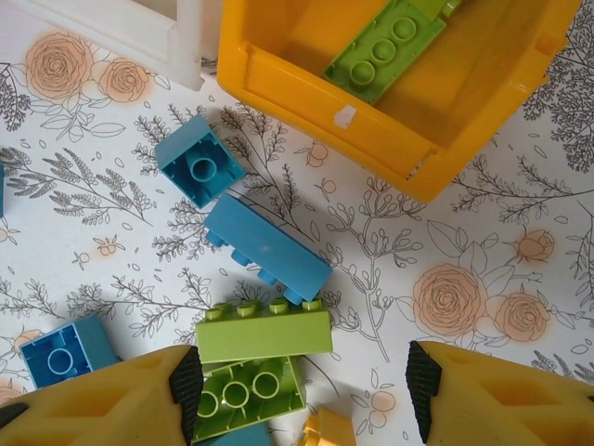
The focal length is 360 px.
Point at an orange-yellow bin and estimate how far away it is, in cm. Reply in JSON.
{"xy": [415, 135], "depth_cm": 15.7}
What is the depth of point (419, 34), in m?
0.190
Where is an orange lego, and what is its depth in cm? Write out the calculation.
Position in the image: (327, 427)
Edge pixels: (304, 426), (352, 426)
Span in the image = 352 − 304 = 48 px
True span ≈ 2.5 cm
Depth = focal length × true span / span in the image = 360 × 2.5 / 48 = 18.8 cm
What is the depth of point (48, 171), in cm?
20.8
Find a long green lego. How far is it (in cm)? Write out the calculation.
Position in the image: (281, 329)
Edge pixels: (197, 334), (329, 322)
Span in the image = √((329 − 197)² + (334 − 322)²) = 133 px
True span ≈ 6.2 cm
Depth = focal length × true span / span in the image = 360 × 6.2 / 133 = 16.8 cm
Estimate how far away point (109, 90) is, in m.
0.209
